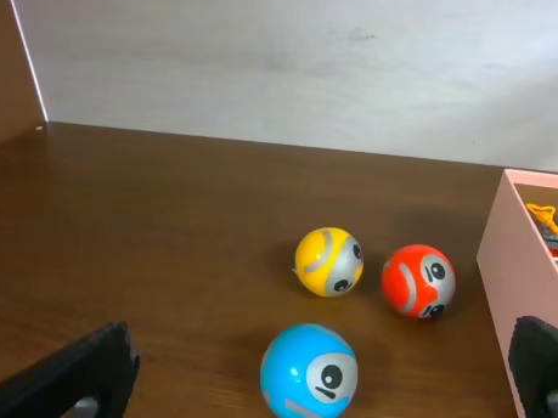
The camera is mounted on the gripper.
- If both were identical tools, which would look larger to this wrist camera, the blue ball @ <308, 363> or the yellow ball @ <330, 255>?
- the blue ball
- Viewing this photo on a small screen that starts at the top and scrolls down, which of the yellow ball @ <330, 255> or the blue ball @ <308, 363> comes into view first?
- the yellow ball
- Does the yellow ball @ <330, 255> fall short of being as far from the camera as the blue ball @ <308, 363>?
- no
